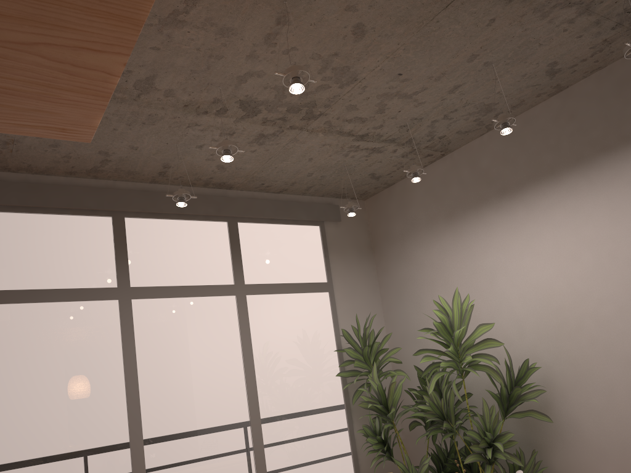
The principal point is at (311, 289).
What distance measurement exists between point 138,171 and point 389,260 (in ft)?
8.60

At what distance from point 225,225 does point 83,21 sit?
11.5ft

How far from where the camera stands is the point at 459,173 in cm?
483

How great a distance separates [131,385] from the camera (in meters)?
4.24

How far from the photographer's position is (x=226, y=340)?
4.74 meters

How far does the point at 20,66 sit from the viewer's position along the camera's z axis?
1630 mm

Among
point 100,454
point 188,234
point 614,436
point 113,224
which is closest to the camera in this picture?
point 614,436

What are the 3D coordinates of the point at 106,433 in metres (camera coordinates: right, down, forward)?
(-1.53, 1.08, 4.08)

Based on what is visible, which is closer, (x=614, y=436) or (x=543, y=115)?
(x=614, y=436)

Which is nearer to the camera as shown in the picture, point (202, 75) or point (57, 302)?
point (202, 75)

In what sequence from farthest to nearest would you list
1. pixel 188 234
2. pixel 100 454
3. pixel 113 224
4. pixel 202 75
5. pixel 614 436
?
pixel 188 234 > pixel 113 224 > pixel 100 454 > pixel 614 436 > pixel 202 75

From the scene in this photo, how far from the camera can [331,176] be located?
16.7 ft

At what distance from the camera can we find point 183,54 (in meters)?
2.96

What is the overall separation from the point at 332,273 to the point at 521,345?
196 centimetres

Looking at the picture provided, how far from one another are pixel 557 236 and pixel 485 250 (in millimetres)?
666

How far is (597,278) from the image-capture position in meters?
3.81

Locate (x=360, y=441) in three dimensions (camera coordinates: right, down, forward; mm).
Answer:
(470, 1480, 5272)

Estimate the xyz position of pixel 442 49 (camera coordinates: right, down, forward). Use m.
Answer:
(0.78, -1.43, 3.24)

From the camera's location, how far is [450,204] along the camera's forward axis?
4.93 meters

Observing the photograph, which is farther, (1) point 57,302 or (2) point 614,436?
(1) point 57,302

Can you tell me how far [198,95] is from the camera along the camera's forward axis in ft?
11.1

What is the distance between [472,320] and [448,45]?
7.80 ft

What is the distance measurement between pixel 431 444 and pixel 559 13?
374cm
